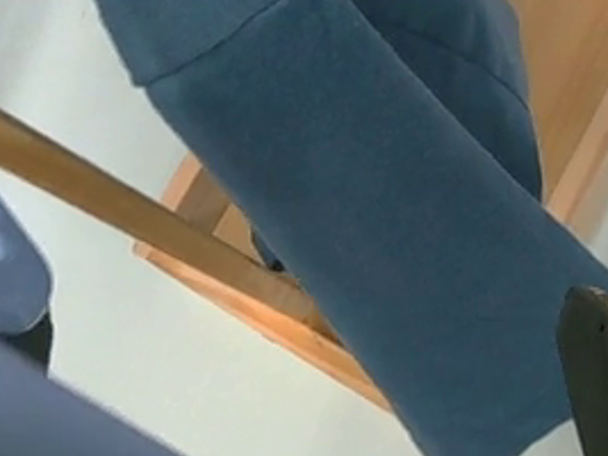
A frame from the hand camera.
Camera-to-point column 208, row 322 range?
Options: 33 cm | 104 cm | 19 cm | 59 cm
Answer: 59 cm
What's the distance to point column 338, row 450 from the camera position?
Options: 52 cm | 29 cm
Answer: 52 cm
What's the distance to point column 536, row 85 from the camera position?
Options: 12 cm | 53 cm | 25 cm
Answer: 53 cm
